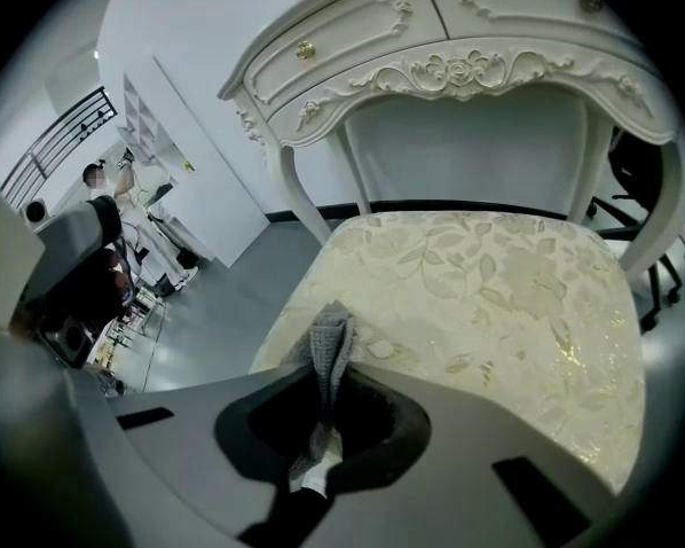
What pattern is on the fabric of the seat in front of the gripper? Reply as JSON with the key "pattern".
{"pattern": "flowers and leaves"}
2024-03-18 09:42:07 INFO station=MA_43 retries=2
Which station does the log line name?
Station MA_43
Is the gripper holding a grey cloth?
Yes, a grey cloth is held in the gripper.
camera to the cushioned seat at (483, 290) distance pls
10.3 centimeters.
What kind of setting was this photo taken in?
It was taken indoors, in a room with white walls and a grey floor.
